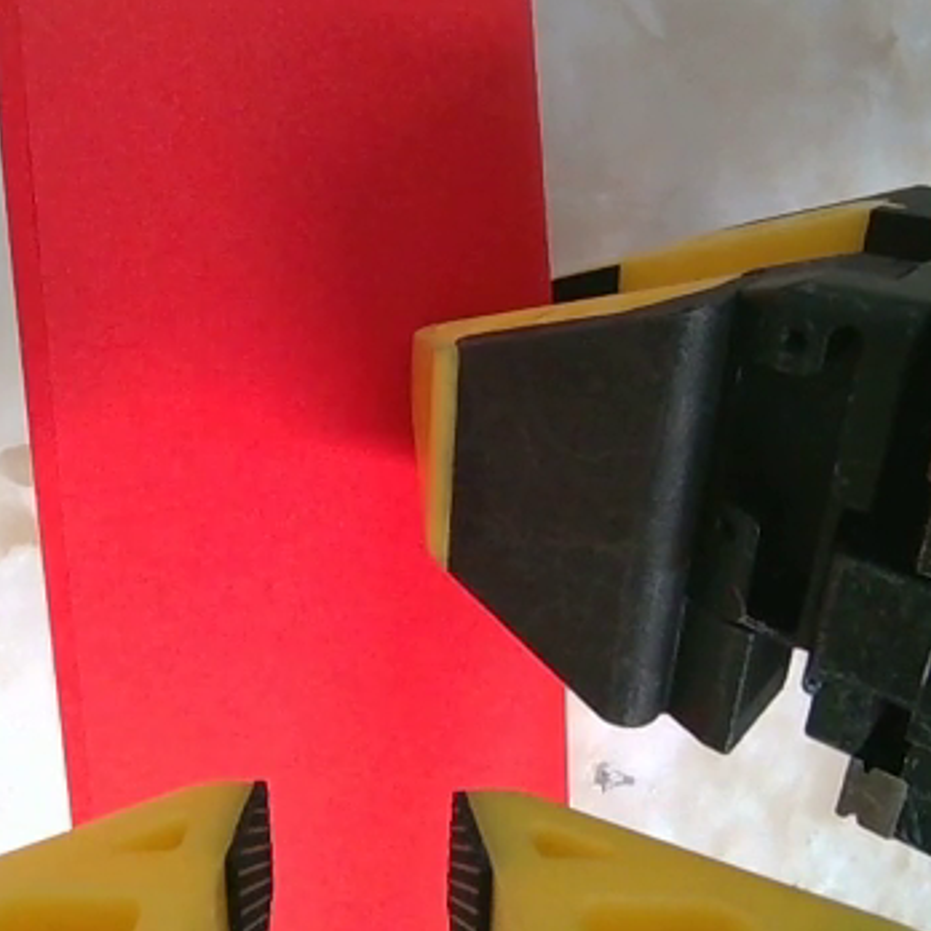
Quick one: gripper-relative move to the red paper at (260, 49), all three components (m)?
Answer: left: 0.017 meters; up: 0.055 meters; forward: 0.118 meters
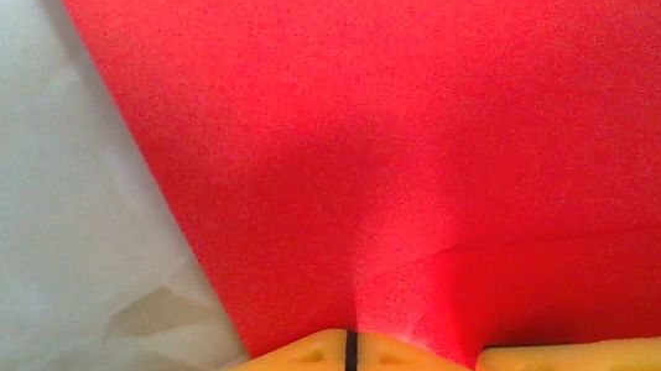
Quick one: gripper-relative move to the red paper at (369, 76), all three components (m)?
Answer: right: 0.002 meters; up: 0.055 meters; back: 0.001 meters
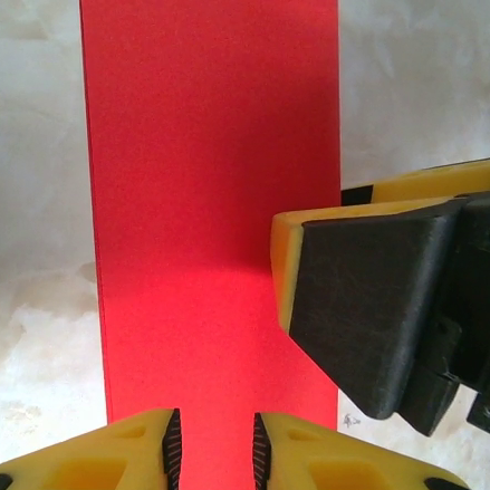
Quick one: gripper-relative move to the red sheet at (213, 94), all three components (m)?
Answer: left: 0.002 meters; up: 0.061 meters; forward: 0.092 meters
